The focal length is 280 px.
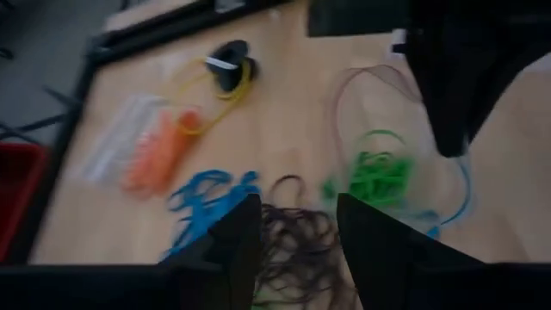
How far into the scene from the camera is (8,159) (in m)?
1.051

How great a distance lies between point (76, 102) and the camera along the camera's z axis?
1.613ft

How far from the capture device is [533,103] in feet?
0.914

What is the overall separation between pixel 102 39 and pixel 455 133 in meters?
0.660

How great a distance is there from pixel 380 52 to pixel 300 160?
0.186m

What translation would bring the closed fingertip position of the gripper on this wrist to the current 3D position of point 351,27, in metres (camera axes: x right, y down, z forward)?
(0.022, -0.076, 0.012)

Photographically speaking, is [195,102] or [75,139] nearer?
[195,102]

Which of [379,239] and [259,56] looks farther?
[259,56]

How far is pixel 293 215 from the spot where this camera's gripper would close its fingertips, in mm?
187

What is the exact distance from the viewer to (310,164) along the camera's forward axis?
12.55 inches

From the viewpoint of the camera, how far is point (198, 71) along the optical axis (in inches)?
18.15

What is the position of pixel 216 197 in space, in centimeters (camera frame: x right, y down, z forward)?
(-7.2, 4.8, 33.1)

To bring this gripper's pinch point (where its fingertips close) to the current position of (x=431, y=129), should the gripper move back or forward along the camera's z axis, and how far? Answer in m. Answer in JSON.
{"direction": "forward", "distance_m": 0.073}

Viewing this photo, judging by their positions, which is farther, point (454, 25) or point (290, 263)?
point (290, 263)

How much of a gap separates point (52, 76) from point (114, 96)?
87.52 inches

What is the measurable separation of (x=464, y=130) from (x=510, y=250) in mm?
137

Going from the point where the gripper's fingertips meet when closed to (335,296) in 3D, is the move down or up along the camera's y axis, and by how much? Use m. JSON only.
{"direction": "down", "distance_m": 0.106}

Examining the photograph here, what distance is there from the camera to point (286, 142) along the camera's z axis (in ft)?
1.125

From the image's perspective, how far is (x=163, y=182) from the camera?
0.358 meters

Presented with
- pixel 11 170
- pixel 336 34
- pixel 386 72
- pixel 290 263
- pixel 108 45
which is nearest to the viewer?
pixel 336 34

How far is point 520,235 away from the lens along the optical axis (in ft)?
0.757

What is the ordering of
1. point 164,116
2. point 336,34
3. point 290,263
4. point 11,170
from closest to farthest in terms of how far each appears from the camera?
point 336,34 → point 290,263 → point 164,116 → point 11,170

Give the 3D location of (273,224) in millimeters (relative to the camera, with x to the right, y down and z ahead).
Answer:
(-4, 70, 293)

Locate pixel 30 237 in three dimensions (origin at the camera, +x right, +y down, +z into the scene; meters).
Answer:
(-0.344, 0.111, 0.384)

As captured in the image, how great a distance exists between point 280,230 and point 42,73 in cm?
274.5

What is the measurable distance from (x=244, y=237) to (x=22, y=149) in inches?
53.51

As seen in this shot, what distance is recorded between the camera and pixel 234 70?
38.9 cm
